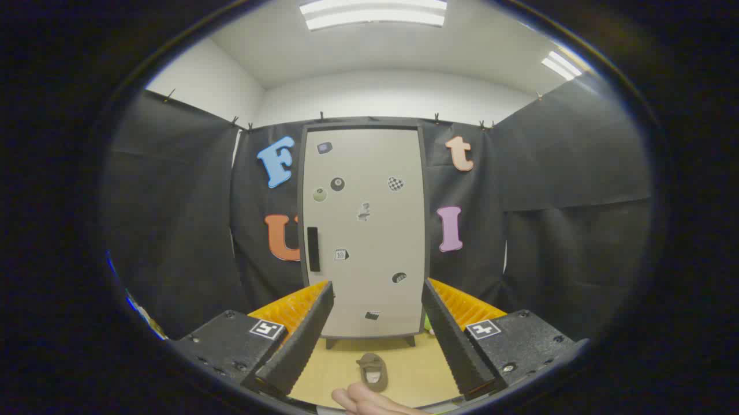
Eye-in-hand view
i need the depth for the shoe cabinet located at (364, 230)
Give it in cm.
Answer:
About 54.3 cm.
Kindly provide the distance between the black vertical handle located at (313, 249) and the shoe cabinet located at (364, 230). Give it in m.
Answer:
About 0.162 m.
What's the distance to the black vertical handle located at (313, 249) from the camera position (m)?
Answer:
About 0.523 m.
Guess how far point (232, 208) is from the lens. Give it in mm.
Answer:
About 1042 mm.
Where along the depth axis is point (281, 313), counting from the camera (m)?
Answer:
About 0.091 m.
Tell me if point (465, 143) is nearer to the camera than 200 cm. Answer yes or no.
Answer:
Yes.
